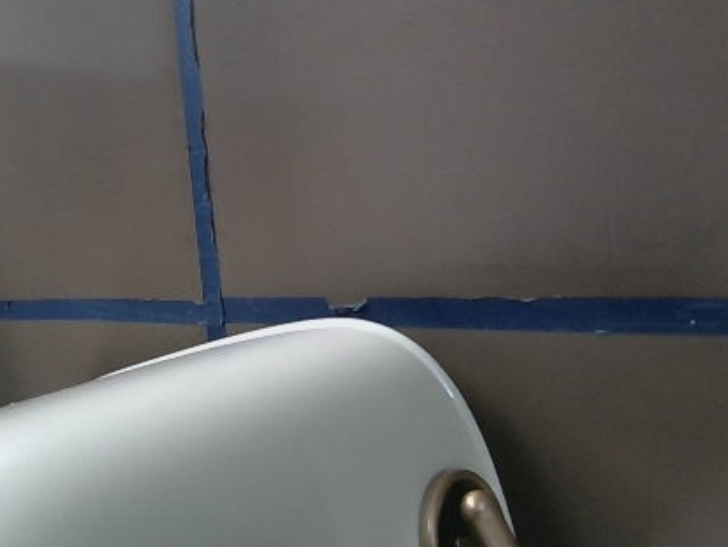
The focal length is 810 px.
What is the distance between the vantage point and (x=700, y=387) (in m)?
0.217

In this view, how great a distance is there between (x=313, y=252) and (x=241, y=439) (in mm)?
114

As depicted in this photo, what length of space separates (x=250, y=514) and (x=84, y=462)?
36mm

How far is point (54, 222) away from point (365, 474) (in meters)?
0.226

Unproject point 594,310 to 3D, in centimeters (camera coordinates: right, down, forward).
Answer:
(6.3, 1.0, 23.0)

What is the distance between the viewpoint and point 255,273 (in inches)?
11.66

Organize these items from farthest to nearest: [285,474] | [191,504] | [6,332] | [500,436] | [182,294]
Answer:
[6,332] → [182,294] → [500,436] → [285,474] → [191,504]

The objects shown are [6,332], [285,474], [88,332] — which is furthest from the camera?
[6,332]

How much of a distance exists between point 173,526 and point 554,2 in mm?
166

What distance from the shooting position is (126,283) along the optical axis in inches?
13.24

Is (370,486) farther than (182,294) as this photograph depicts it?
No

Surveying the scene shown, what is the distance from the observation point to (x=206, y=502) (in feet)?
0.519

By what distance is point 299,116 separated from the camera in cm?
27.6

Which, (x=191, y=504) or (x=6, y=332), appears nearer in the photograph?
(x=191, y=504)

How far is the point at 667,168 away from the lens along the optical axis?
0.215 m

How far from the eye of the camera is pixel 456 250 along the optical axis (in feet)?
0.822

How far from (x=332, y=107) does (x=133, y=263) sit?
0.383 feet

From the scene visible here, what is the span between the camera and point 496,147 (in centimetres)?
24.0

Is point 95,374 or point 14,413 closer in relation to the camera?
point 14,413

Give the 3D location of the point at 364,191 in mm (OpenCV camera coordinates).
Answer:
(0, -26, 266)

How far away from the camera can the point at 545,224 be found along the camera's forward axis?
23.5 cm

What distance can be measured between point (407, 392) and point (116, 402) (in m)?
0.083

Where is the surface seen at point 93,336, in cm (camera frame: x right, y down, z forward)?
(-12.1, 2.8, 35.3)
